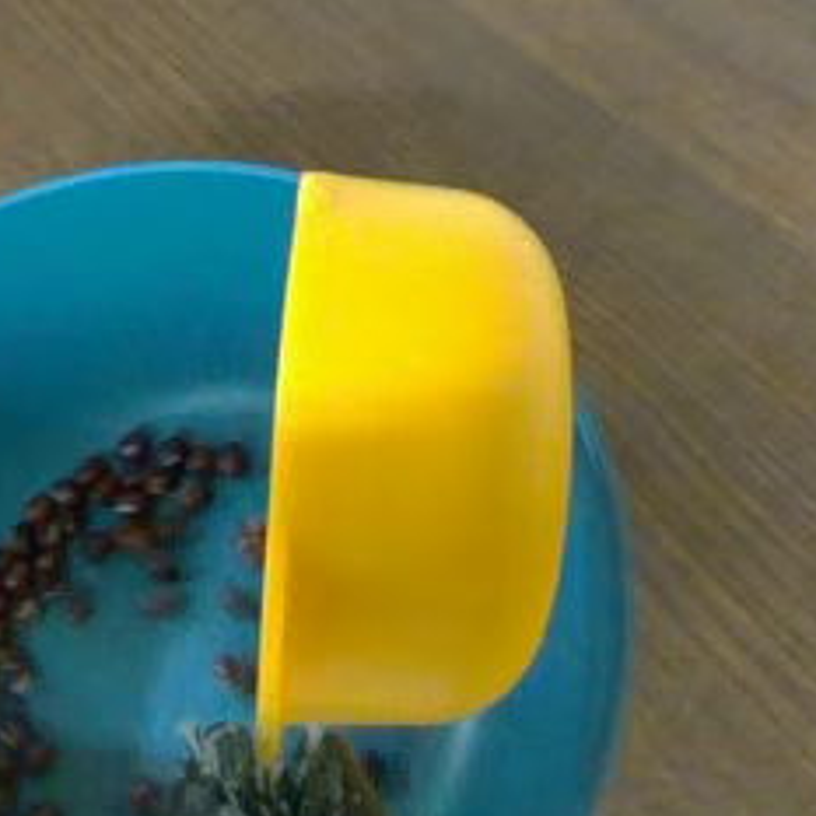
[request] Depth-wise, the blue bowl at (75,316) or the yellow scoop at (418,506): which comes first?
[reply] The yellow scoop
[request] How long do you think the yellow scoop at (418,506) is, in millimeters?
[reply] 49mm
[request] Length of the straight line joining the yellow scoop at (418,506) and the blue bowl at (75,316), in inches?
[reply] 6.5in
